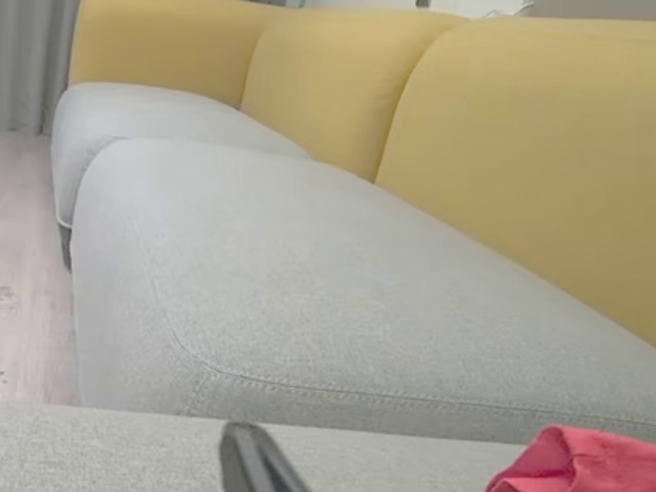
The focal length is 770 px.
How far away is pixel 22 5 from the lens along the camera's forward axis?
339.8 centimetres

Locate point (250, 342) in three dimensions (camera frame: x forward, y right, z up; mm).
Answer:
(656, -61, -79)

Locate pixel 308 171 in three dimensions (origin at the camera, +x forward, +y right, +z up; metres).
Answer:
(1.486, -0.040, 0.133)

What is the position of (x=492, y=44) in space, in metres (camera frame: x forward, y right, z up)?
(1.531, 0.259, 0.334)

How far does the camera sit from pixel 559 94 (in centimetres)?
129.4

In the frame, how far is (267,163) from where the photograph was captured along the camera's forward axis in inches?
58.54

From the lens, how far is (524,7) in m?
2.042

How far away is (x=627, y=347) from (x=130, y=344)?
494mm

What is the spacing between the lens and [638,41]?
48.52 inches

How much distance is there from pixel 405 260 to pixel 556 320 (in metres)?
0.164

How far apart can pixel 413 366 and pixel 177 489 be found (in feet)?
1.212

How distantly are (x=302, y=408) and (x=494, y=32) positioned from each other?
1.118 meters

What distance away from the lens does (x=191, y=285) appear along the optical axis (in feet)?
2.497

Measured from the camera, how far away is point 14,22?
11.176ft

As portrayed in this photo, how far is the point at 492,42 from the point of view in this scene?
5.026 feet

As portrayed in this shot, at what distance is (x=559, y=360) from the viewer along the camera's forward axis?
0.777 m

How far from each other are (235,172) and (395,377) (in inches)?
27.95

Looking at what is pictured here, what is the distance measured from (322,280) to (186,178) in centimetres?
46.5
